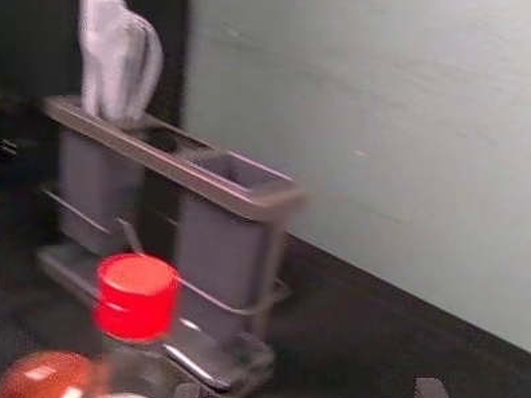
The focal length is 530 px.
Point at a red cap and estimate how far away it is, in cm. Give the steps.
Position in the image: (137, 286)
Opposite edges: (134, 340), (139, 255)
Span in pixels = √((139 − 134)² + (340 − 255)²) = 85 px
Real span ≈ 3.4 cm
Depth = focal length × real span ÷ span in pixels = 530 × 3.4 ÷ 85 = 21.2 cm
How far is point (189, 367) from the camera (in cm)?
39.8
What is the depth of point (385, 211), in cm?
90.1
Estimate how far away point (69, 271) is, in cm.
47.3
